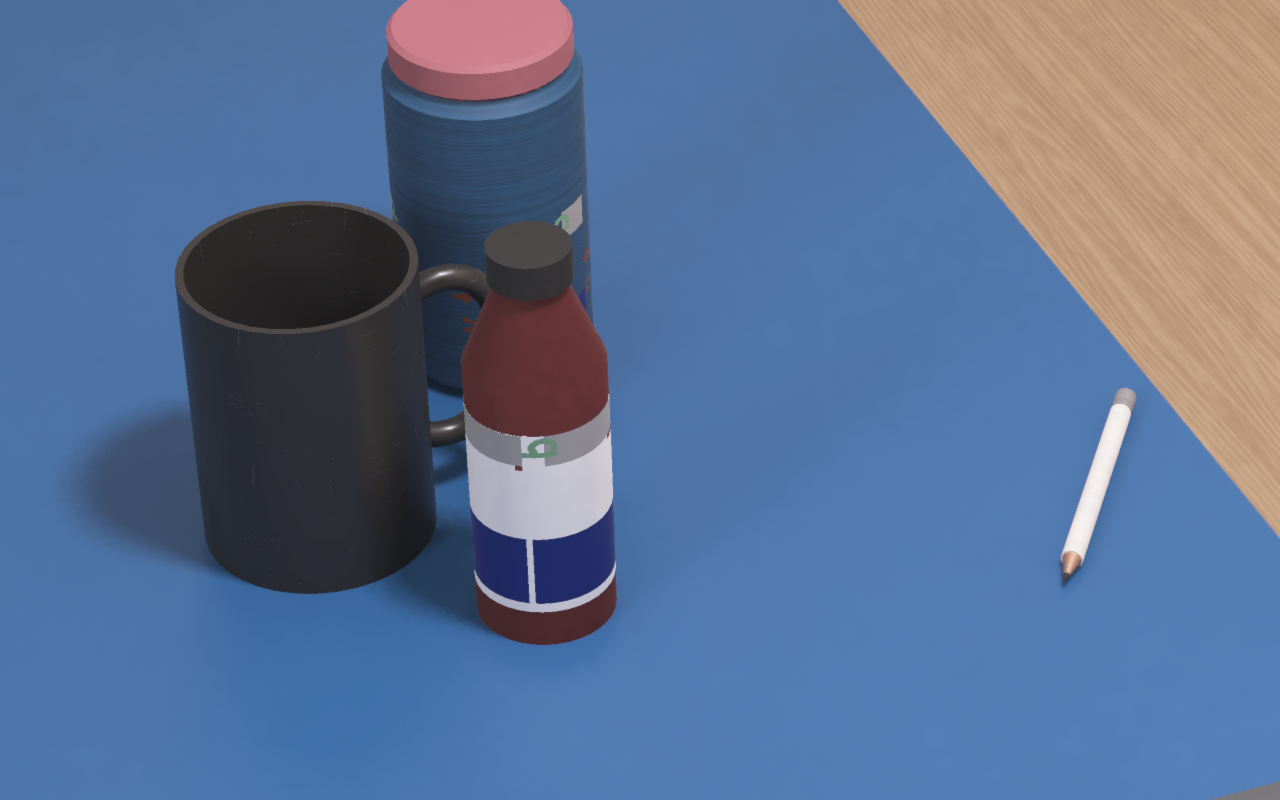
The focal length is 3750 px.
Estimate the real-world distance between the spot at pixel (395, 415) and the mug at (313, 399). about 4 cm
Less than 200 cm between the lens and the pen at (1097, 481)? yes
Give the depth of the jar at (482, 143) relative to the camera. about 139 cm
Is the spot at pixel (515, 337) out past 80 cm from the camera? yes
Range to the bottle at (538, 445)? about 129 cm
camera to the spot at pixel (384, 225) distance pls about 136 cm
